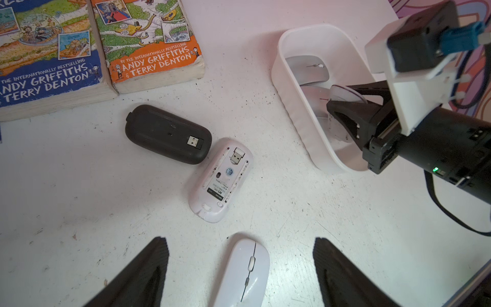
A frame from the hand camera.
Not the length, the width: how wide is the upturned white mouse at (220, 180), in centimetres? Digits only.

5.4

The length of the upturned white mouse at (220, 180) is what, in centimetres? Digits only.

11.0

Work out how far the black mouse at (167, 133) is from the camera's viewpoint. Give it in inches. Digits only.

9.1

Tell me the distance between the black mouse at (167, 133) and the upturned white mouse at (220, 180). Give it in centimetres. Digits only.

9.3

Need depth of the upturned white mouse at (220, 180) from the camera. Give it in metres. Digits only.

0.233

